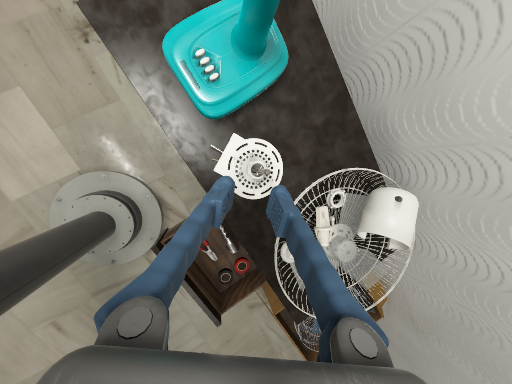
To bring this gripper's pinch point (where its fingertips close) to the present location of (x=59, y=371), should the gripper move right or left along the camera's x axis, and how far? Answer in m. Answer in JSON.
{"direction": "left", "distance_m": 0.037}

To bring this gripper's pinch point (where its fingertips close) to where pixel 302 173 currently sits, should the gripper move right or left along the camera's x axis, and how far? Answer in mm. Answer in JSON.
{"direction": "right", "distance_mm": 128}

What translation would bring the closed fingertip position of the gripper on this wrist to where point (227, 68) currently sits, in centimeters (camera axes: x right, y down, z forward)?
(-5.4, -25.8, 21.3)

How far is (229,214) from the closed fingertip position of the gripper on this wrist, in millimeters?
309

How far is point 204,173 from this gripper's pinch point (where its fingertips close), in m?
0.298

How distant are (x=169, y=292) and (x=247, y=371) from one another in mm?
50

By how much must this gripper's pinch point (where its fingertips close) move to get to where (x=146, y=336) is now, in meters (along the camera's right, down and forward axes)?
(-0.028, 0.038, -0.121)

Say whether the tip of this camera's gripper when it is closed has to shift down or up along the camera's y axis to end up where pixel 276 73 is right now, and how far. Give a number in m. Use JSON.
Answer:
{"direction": "up", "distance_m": 0.263}

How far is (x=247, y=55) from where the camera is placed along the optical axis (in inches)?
15.13

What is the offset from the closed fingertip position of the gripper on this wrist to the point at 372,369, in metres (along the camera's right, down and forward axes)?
(0.037, 0.045, -0.124)

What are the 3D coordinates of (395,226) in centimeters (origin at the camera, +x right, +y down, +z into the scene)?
(30.9, 7.6, 42.0)

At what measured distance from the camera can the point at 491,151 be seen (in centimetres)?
40.3

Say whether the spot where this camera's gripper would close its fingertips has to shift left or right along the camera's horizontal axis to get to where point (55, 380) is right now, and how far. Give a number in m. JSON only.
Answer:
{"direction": "left", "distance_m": 0.036}

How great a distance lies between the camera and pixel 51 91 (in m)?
0.947

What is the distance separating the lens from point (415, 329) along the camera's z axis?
1017 millimetres

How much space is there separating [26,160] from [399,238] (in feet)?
5.256

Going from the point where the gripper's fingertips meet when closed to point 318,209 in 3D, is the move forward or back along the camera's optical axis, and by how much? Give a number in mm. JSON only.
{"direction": "forward", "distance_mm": 311}

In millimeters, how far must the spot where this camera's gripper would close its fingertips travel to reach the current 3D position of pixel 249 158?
173

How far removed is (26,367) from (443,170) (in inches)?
87.65

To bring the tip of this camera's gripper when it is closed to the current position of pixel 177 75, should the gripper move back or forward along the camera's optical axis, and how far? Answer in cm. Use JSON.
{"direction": "forward", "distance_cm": 20.6}
